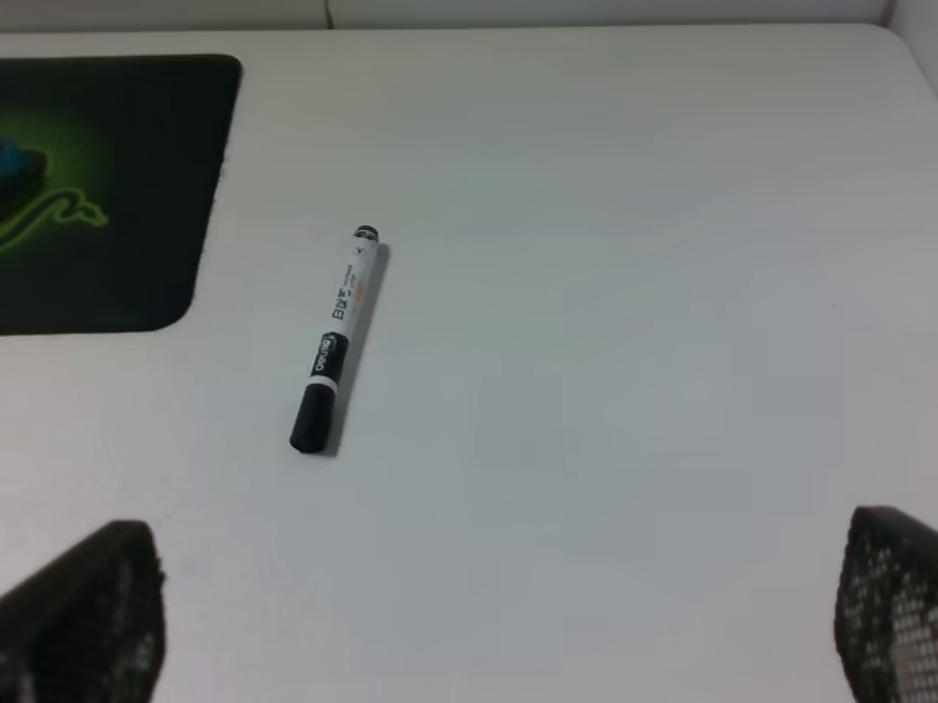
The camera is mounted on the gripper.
Query: How far is it from the fingertips to the pen at pixel column 336, row 336?
A. 0.33 m
B. 0.20 m
Result: A
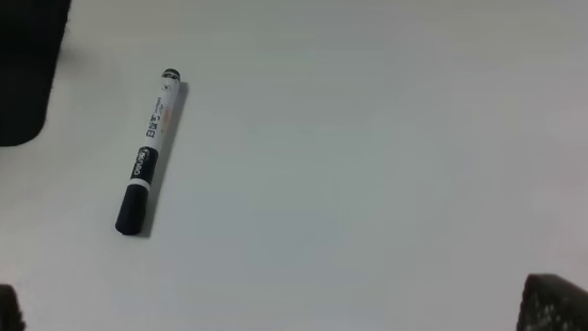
Query: How far is it from the fingertips to the pen at pixel column 149, row 152?
A. 0.13 m
B. 0.33 m
C. 0.08 m
D. 0.21 m
Result: B
